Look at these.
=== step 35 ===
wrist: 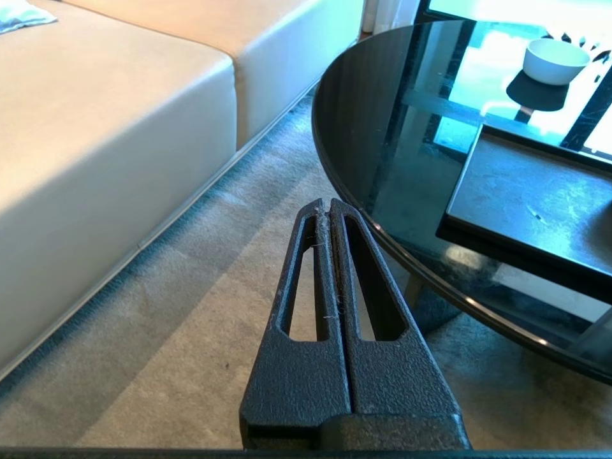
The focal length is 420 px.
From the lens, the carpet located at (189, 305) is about 953 mm away.
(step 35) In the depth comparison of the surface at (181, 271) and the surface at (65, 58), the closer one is the surface at (65, 58).
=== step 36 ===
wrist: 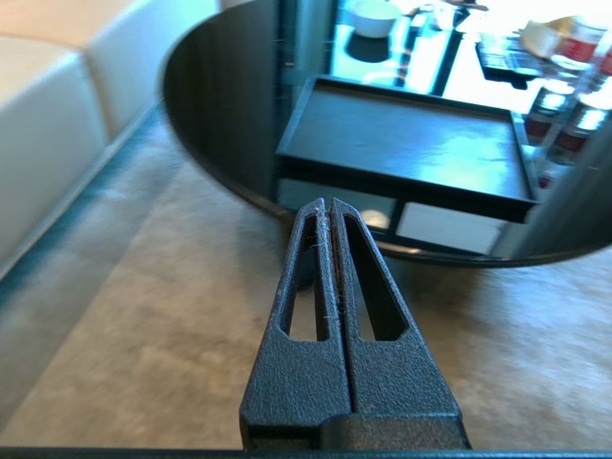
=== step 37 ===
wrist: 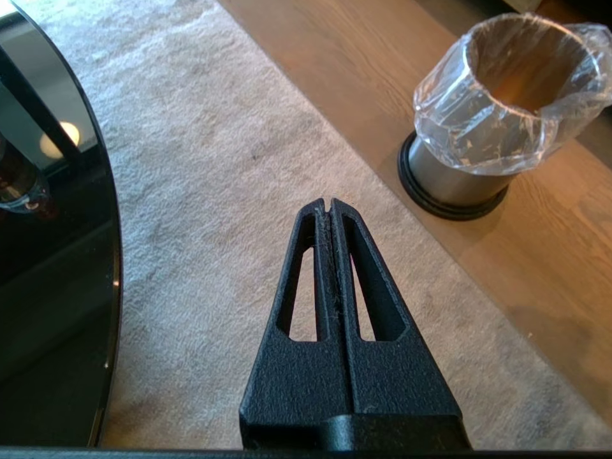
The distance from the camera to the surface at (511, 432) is 710 mm.
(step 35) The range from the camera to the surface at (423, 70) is 854 mm.
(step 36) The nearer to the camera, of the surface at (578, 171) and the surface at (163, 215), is the surface at (578, 171).
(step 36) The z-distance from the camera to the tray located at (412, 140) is 664 mm.
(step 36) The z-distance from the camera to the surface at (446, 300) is 1007 mm.
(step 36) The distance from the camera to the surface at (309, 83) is 754 mm.
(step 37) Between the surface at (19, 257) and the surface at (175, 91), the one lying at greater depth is the surface at (175, 91).
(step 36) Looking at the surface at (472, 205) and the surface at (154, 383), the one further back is the surface at (154, 383).
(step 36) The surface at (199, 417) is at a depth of 783 mm.
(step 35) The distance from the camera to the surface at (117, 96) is 739 mm.
